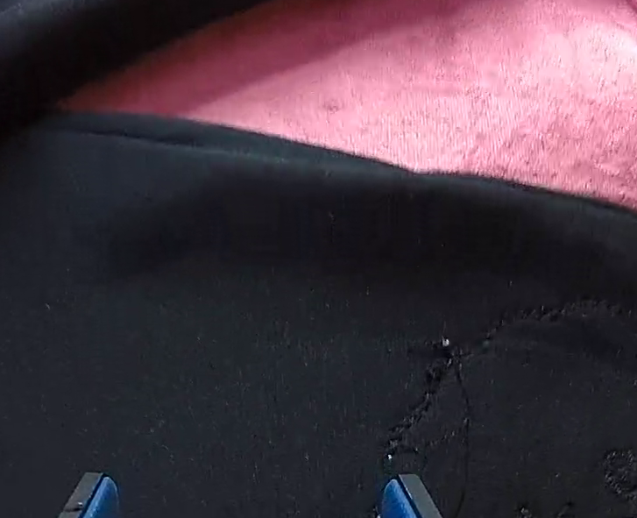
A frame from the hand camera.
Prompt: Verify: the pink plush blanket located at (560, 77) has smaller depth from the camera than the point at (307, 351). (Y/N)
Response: N

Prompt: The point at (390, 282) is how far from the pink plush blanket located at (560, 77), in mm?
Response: Around 111mm, point to point.

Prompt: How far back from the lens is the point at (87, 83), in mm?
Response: Estimated at 198mm.

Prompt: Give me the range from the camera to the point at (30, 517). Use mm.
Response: It's roughly 119mm from the lens.

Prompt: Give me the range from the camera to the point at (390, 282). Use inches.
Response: The point at (390, 282) sits about 5.6in away.

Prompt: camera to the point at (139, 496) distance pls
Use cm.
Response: 12.1cm from the camera.

